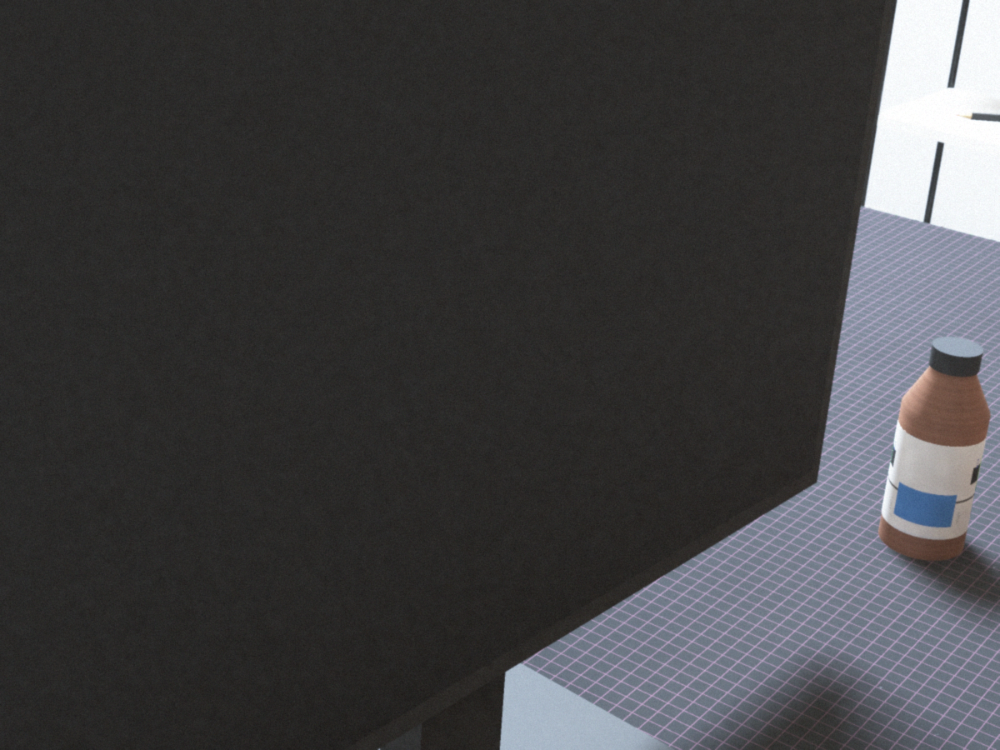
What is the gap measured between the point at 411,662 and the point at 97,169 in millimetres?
277

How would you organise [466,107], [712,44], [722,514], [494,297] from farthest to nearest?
[722,514] > [712,44] > [494,297] > [466,107]

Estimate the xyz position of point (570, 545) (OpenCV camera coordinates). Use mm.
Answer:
(32, 77, 731)

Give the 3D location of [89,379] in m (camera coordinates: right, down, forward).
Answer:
(-0.125, 0.001, 0.492)

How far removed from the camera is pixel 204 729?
1.913 feet

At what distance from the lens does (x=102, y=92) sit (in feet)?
1.51

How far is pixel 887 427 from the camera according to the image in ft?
3.83

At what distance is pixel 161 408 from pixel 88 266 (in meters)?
0.06

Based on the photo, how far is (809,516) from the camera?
3.419 ft

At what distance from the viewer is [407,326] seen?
0.60 metres

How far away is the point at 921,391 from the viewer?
0.97 metres

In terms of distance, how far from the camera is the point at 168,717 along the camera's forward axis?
56.7 cm

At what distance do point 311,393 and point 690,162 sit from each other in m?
0.23

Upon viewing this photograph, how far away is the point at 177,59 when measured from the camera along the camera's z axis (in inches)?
18.81

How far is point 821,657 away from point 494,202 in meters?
0.40

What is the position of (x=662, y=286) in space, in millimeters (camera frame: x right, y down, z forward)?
(72, -39, 719)

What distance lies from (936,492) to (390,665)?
1.475ft

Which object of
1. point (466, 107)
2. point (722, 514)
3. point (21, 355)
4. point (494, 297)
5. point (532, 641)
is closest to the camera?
point (21, 355)

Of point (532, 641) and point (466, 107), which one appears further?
point (532, 641)

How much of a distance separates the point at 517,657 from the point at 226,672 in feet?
0.60

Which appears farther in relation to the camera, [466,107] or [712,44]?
[712,44]

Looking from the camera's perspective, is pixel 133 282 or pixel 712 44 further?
pixel 712 44

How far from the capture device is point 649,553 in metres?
0.79
